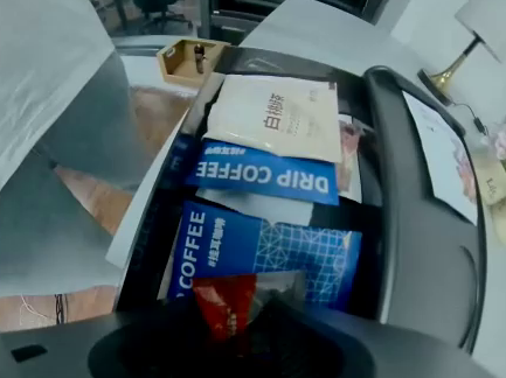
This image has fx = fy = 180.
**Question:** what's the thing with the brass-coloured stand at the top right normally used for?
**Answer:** It's a lamp, used to light up a room or desk.

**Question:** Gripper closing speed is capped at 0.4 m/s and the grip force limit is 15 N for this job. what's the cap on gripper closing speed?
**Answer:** The gripper closing speed is capped at 0.4 m/s.

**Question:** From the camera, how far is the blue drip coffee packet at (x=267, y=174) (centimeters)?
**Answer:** ~11.1 centimeters

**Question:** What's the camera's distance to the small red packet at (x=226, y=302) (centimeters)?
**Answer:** ~8.4 centimeters

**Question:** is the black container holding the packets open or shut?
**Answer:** open

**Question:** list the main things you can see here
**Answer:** coffee packets, red packet, black container, wooden tray, lamp, office chair

